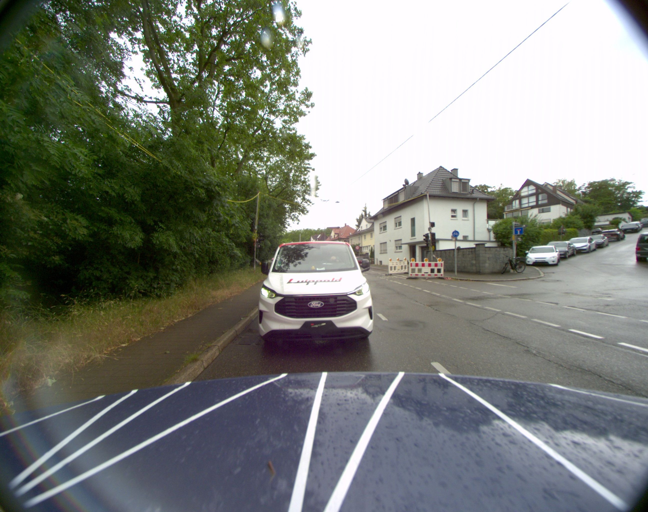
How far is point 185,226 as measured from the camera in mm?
6839

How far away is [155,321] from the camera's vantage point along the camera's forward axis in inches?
179

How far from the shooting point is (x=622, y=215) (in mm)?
56426

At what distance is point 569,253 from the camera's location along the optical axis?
20.7 meters

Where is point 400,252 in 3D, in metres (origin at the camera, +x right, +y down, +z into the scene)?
(9.44, -0.74, 28.55)

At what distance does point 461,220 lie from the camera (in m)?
24.7

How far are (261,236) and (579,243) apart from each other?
31480 millimetres

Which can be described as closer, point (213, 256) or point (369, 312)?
point (369, 312)

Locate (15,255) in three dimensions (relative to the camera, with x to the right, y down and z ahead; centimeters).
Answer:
(-447, -5, 328)

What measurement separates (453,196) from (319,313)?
25.6 metres

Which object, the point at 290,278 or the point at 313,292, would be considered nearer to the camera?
the point at 313,292

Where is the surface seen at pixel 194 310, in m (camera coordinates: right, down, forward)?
(-3.50, 1.39, 6.08)

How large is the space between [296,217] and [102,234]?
25.9 m

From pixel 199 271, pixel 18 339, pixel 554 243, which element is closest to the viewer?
pixel 18 339

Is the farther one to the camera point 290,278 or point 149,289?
point 149,289

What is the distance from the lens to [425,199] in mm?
23802

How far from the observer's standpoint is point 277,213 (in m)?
28.3

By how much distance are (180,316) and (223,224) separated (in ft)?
9.70

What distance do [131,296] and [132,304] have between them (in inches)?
12.6

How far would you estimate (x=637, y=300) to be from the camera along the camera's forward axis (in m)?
7.13

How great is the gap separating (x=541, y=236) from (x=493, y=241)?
4.01 meters

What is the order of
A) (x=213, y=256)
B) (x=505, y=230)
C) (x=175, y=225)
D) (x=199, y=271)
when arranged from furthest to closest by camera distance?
(x=505, y=230)
(x=213, y=256)
(x=199, y=271)
(x=175, y=225)

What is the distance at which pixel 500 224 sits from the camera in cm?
2138
